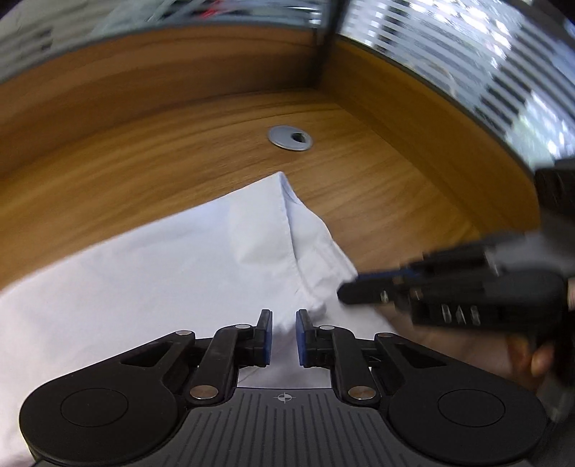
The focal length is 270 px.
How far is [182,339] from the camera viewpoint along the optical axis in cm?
8.3

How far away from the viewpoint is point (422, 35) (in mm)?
260

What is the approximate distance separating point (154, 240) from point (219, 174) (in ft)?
0.379

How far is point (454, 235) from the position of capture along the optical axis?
0.322 meters

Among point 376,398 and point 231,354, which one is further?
point 231,354

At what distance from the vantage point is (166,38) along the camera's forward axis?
23.5 centimetres

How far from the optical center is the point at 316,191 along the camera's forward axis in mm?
299

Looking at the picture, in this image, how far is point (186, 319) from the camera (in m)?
0.180

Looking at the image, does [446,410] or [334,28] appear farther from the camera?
[334,28]

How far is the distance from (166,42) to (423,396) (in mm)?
390

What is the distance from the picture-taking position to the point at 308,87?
438mm

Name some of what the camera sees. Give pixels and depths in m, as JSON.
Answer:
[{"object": "shirt", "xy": [151, 273], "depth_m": 0.188}]

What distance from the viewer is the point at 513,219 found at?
276mm

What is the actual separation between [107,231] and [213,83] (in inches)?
10.20

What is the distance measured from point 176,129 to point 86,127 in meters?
0.130

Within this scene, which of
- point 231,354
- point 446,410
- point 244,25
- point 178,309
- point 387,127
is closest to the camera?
point 446,410

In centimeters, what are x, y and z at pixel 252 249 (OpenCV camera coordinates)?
(-2.9, 0.5, 22.3)

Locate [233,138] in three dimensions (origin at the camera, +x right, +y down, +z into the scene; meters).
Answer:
(-0.070, -0.137, 0.327)
